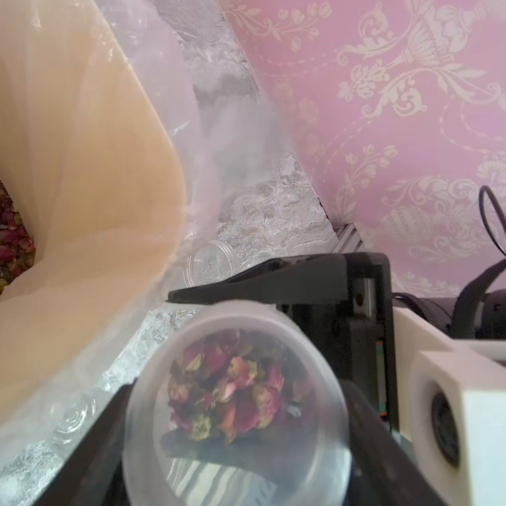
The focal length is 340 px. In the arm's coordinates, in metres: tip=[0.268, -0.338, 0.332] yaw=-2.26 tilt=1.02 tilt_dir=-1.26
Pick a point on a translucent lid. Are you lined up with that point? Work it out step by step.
Translucent lid: pixel (237, 411)
Where the gripper would land if lowered straight down: (239, 398)
Error right in the picture ≈ -0.010 m
Error up in the picture ≈ 0.000 m
Picture right, in the arm's axes = (cos(yaw), sin(yaw)) = (cos(-2.26), sin(-2.26)) = (-0.636, -0.772)
Picture up, in the arm's axes = (-sin(yaw), cos(yaw)) = (0.772, -0.636)
Move = error right × picture right + error up × picture up = -0.010 × (-0.636, -0.772) + 0.000 × (0.772, -0.636) = (0.006, 0.008) m
Goal = tip + move = (0.268, -0.338) + (0.006, 0.008) = (0.274, -0.330) m
Length of the move = √(0.006² + 0.008²) = 0.010 m
Lined up (within 0.02 m)? 0.010 < 0.02, so yes
